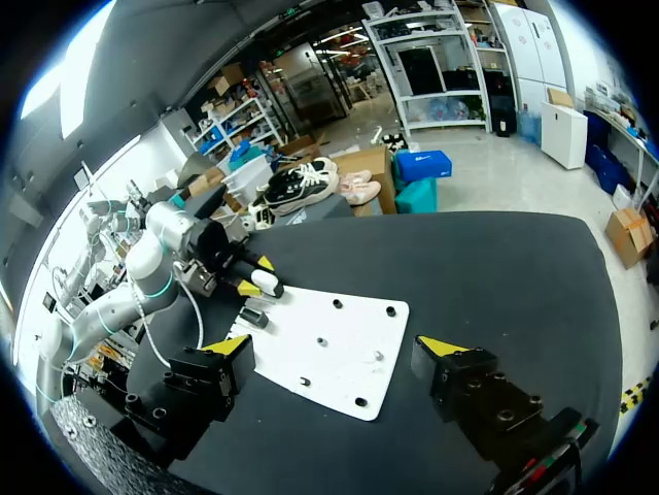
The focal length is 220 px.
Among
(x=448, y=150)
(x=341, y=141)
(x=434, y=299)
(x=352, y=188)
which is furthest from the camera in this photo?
(x=341, y=141)

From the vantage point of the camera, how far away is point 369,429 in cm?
18.9

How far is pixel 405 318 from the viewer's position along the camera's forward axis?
0.260 meters

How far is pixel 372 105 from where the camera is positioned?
4.296 metres

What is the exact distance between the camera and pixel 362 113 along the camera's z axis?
408.6cm

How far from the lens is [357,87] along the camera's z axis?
4.493m

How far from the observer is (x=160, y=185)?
11.127ft

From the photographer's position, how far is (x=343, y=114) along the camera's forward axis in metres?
4.296

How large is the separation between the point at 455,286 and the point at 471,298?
29mm

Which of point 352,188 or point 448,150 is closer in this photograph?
point 352,188

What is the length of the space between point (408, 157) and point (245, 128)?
336.5 centimetres

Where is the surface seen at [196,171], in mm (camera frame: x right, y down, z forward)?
(-2632, -1666, 3300)

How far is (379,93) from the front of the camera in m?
4.321

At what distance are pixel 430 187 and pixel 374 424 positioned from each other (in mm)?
1294

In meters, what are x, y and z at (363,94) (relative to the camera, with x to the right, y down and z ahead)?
(0.799, -4.408, 4.566)

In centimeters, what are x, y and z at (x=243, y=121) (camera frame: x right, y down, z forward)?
(-163.9, -249.3, 311.0)

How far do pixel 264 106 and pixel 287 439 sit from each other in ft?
12.577

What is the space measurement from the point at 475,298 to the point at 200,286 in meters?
0.558

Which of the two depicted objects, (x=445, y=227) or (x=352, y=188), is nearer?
(x=445, y=227)

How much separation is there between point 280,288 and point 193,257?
0.184 metres

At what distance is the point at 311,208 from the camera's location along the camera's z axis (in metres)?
0.802

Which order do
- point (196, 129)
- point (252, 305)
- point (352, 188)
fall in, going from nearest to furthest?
1. point (252, 305)
2. point (352, 188)
3. point (196, 129)
